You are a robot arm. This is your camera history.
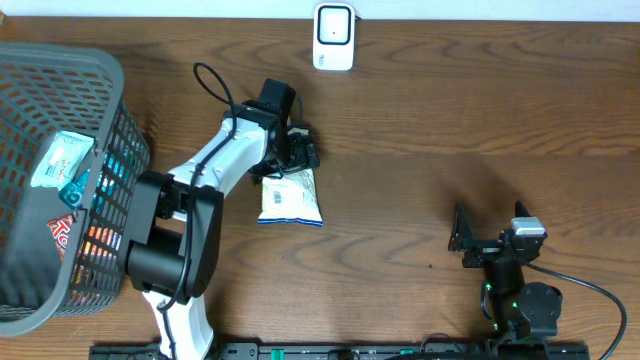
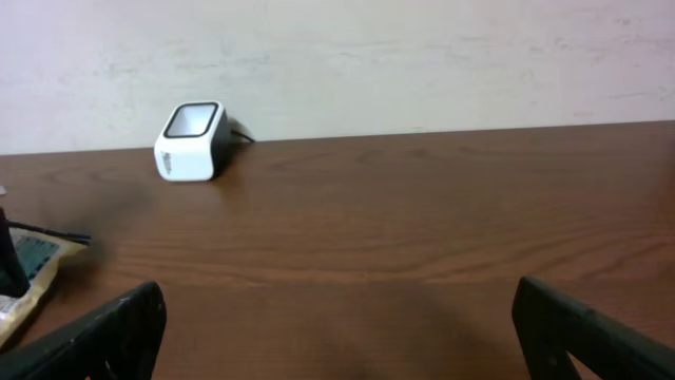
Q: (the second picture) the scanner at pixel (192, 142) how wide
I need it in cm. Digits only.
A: 10.5
